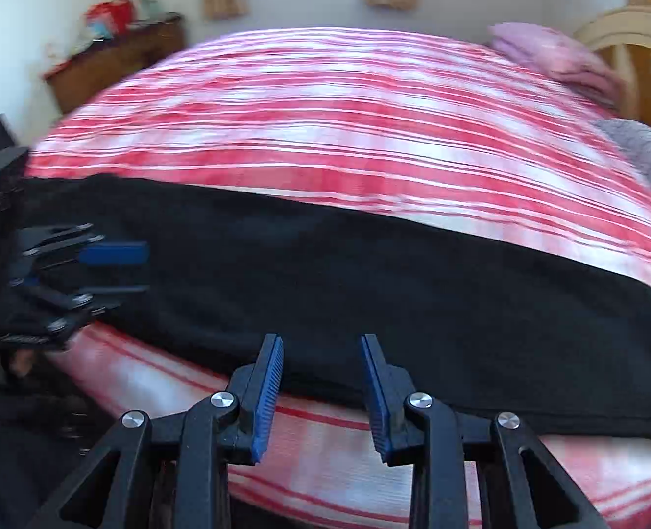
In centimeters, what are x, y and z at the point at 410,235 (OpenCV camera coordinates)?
(6.4, -2.2, 21.9)

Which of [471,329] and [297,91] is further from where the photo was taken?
[297,91]

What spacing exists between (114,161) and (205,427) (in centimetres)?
48.3

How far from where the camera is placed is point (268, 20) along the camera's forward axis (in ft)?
5.82

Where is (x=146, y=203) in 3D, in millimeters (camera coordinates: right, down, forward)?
(-195, -67, 282)

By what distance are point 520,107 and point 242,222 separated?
60.1 cm

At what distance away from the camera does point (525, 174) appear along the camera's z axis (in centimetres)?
30.6

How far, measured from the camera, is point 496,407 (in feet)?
0.42

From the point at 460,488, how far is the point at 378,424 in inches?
1.34

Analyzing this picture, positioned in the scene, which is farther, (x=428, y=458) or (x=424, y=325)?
(x=424, y=325)

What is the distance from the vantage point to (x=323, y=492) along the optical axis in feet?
0.40

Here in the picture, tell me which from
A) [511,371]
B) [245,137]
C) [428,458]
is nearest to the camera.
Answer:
[428,458]

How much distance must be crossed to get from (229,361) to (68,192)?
381mm

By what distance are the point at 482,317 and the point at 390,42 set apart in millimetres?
1046

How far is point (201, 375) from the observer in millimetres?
183

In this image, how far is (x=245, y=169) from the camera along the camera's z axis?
1.045ft

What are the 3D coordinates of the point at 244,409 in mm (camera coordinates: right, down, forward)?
(-22, 41, 76)

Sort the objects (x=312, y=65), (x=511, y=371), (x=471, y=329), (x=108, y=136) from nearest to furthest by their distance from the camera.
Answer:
(x=511, y=371) < (x=471, y=329) < (x=108, y=136) < (x=312, y=65)

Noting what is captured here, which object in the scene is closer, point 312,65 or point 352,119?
point 352,119

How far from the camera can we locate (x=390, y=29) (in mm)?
1649

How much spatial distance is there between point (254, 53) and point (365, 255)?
882mm

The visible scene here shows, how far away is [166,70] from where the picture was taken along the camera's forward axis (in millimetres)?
729

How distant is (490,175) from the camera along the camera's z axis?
0.30 meters
